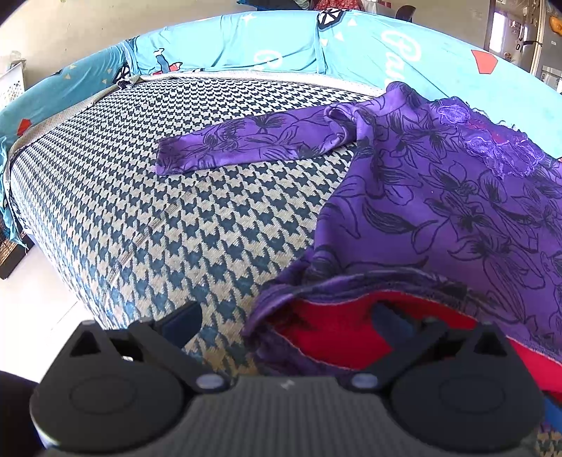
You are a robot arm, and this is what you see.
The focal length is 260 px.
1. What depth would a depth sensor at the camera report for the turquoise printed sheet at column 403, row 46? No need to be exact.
363 mm.
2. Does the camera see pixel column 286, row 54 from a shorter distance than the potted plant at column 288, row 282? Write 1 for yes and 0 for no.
I can't find the potted plant in this picture.
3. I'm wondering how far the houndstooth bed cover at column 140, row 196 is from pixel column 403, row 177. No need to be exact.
287 mm.
